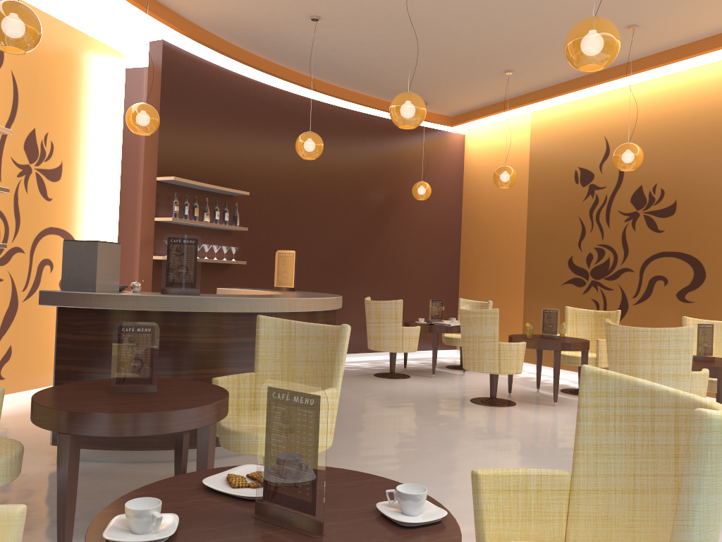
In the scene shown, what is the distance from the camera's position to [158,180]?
270 inches

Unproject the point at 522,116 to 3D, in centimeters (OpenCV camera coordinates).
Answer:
(248, -238, 963)

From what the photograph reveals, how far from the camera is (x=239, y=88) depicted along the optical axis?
799 cm

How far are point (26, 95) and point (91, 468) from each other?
4.00 meters

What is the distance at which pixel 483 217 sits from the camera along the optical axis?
10.3m

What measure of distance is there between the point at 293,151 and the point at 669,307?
5236mm

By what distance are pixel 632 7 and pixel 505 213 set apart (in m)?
4.15

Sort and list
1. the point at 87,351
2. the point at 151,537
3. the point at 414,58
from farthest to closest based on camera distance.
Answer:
the point at 414,58
the point at 87,351
the point at 151,537

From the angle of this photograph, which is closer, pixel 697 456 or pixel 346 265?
pixel 697 456

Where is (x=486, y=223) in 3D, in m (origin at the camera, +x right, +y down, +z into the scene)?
(2.06, -0.78, 10.21)

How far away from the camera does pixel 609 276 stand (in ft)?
26.8

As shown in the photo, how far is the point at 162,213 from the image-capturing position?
22.9ft

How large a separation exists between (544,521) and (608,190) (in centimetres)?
705

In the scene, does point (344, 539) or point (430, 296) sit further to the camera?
point (430, 296)

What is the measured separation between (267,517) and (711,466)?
3.33 ft

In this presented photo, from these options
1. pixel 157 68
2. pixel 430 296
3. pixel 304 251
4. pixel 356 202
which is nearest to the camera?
pixel 157 68

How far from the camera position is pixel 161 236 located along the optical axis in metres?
6.97

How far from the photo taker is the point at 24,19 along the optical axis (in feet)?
11.6

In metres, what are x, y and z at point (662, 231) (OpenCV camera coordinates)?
(3.64, -0.47, 7.55)

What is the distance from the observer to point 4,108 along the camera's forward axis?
5.88m

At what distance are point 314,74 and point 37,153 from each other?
12.3 ft

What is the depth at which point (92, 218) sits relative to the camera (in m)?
7.03

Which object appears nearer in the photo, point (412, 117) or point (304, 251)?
point (412, 117)
